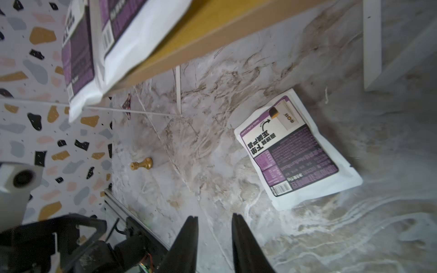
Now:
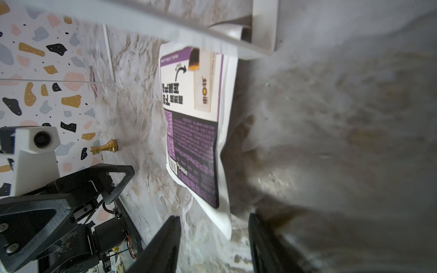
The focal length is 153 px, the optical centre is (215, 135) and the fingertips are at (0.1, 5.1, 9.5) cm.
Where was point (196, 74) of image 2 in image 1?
[279, 116]
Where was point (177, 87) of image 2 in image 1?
[266, 133]
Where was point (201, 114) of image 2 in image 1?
[293, 128]
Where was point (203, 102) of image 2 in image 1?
[291, 122]
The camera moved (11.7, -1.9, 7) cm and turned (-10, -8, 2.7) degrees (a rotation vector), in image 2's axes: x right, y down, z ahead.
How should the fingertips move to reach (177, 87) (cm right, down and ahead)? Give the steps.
In image 1: (266, 133)
Lens distortion: small
With the camera's turn undone = (266, 133) rotated by (10, 8, -2.7) degrees = (292, 102)
Disparity in x = 292 − 177 = 115 px
Pixels from centre = 292 − 215 = 77 px
Depth = (focal length × move right − pixels from centre × move ahead) / disparity = (153 × 11.7 − 77 × 7) / 115 = (1790.1 − 539) / 115 = 1251.1 / 115 = 10.9 cm
Right of the camera ≈ -2.7 cm
Down from the camera ≈ -3.2 cm
From the fingertips = (right, down, depth) − fingertips = (-2.7, -3.2, 10.9) − (0.1, 5.1, 9.5) = (-2.8, -8.3, 1.4) cm
Is that point where the fingertips would close? no
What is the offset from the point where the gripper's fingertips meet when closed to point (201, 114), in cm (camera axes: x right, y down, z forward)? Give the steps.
In image 1: (293, 128)
Lens distortion: small
With the camera's turn undone = (293, 128) rotated by (10, 8, -2.7) degrees = (324, 94)
Disparity in x = 324 − 201 = 123 px
Pixels from centre = 324 − 215 = 109 px
Depth = (focal length × move right − pixels from centre × move ahead) / disparity = (153 × 11.7 − 109 × 7) / 123 = (1790.1 − 763) / 123 = 1027.1 / 123 = 8.4 cm
Right of the camera = (x − centre x) × depth / focal length = (201 − 215) × 8.4 / 153 = -0.8 cm
Down from the camera = (y − centre y) × depth / focal length = (114 − 135) × 8.4 / 153 = -1.2 cm
From the fingertips = (right, down, depth) − fingertips = (-0.8, -1.2, 8.4) − (0.1, 5.1, 9.5) = (-0.9, -6.3, -1.1) cm
Is that point where the fingertips would close? no
